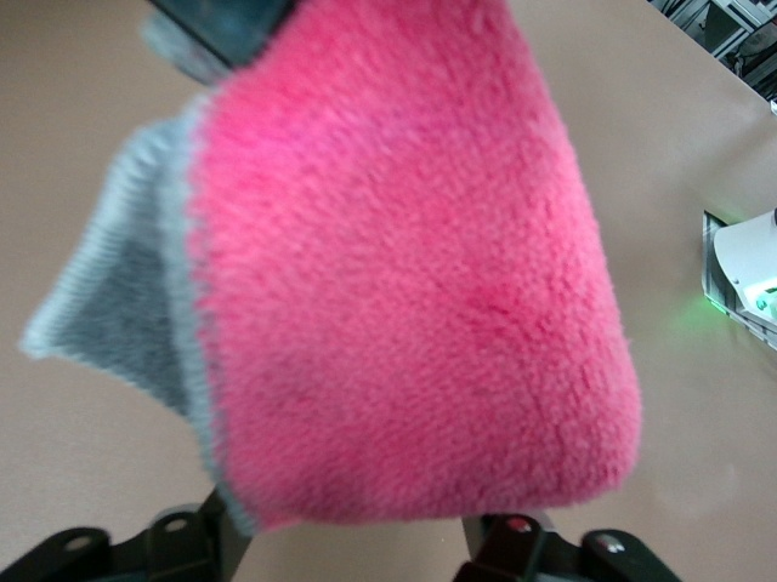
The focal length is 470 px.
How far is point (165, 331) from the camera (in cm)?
8.7
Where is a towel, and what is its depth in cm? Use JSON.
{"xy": [344, 263], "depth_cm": 7.8}
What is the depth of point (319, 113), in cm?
7.4
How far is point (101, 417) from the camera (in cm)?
31.9
